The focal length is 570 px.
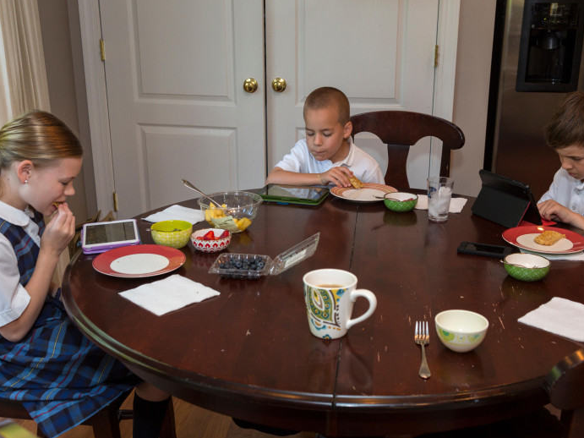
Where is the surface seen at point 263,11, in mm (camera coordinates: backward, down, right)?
(-2860, -1028, -142)

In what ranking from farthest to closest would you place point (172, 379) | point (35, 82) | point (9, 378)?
point (35, 82) > point (9, 378) > point (172, 379)

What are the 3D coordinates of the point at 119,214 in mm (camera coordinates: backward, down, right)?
(-3280, -26, -975)

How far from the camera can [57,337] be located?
1358 millimetres

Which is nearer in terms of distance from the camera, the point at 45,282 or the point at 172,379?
the point at 172,379

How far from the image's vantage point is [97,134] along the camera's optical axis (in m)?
3.12

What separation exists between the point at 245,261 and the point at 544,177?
6.75ft

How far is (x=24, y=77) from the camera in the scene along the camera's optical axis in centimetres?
250

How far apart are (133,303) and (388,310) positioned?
0.51 m

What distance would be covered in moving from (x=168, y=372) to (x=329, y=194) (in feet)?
3.76

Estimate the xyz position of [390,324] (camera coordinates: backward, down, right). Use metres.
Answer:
(-1.07, 0.20, 0.18)

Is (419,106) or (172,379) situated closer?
(172,379)

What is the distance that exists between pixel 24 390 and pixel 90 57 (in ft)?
7.08

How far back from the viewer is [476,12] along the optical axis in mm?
2867

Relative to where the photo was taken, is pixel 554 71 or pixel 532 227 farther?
pixel 554 71

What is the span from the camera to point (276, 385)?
2.89ft

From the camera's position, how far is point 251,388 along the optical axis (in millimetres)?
878

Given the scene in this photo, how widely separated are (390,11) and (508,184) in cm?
148

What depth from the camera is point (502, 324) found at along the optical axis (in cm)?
106

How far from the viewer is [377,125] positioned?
2.42 meters

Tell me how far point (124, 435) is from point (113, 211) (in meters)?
1.61

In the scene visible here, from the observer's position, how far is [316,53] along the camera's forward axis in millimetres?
2894

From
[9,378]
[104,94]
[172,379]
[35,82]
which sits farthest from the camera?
[104,94]
